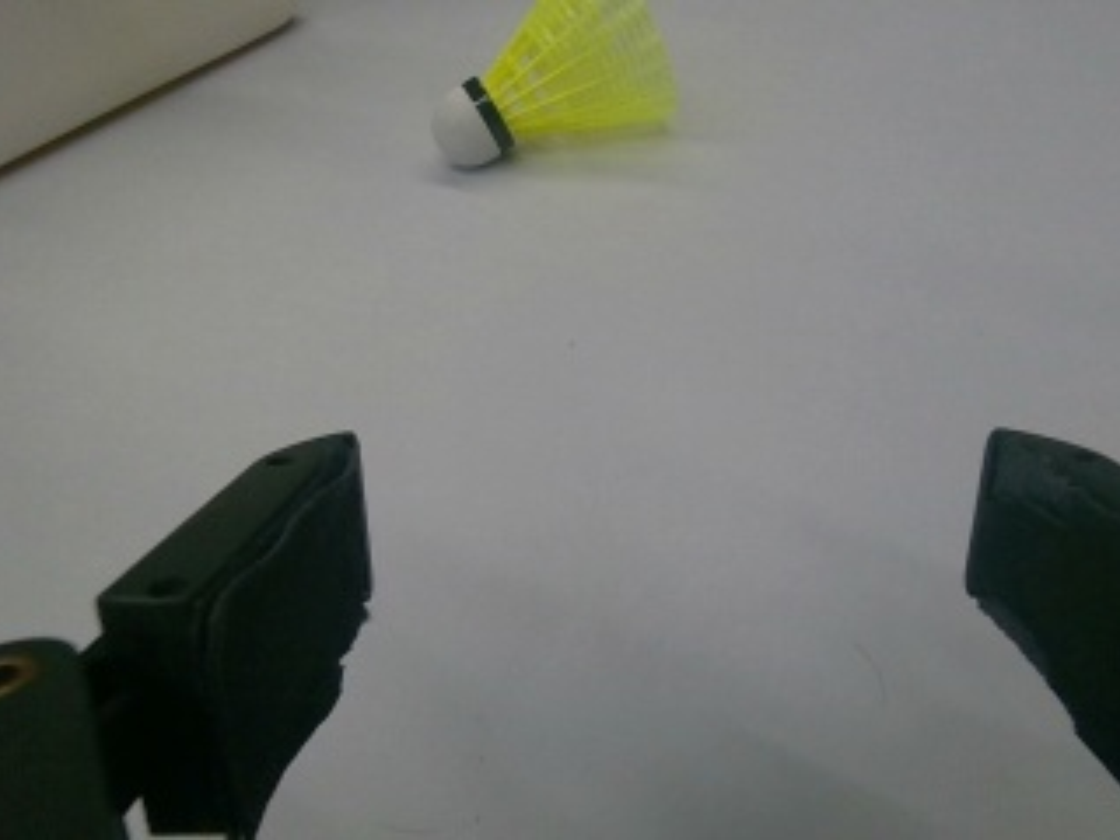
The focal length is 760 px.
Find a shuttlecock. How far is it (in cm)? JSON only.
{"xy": [575, 78], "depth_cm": 25.7}
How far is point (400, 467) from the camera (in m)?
0.178
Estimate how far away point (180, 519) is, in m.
0.173
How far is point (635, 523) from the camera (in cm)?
16.1
